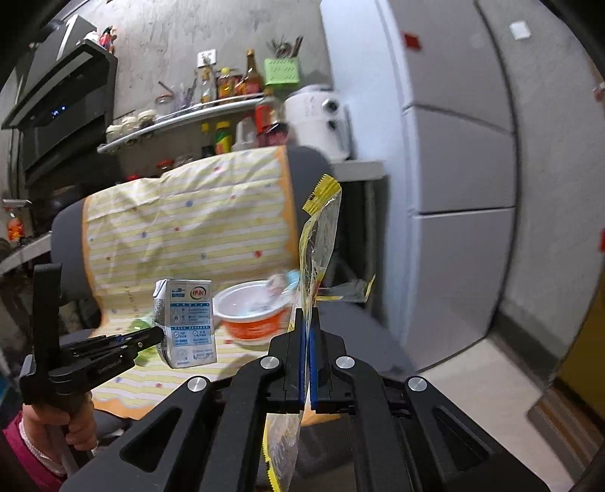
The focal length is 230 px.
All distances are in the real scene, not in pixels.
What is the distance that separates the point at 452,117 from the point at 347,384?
0.649m

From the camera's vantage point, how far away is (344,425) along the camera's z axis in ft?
0.711

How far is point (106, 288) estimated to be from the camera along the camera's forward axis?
45.3cm

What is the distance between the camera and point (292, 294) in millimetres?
396

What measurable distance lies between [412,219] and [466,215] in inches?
7.25

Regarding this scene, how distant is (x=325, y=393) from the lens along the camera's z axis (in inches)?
2.69

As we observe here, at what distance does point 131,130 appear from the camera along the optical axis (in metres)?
0.659

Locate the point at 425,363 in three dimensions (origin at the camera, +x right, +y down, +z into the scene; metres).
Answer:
(0.455, 0.400, 0.728)

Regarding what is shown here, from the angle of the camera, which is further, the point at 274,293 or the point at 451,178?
the point at 451,178

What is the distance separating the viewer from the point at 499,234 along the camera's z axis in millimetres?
590

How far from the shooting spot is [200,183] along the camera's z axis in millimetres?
463

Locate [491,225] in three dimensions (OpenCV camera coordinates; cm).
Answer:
(59.7, -10.0, 56.7)

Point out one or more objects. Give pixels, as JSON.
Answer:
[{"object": "clear yellow-edged wrapper", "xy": [317, 234]}]

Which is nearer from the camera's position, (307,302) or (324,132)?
(307,302)

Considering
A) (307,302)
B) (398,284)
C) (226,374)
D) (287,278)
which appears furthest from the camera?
(398,284)

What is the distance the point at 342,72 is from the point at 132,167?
978 mm

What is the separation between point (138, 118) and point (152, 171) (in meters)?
0.258

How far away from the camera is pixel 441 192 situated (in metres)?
0.496
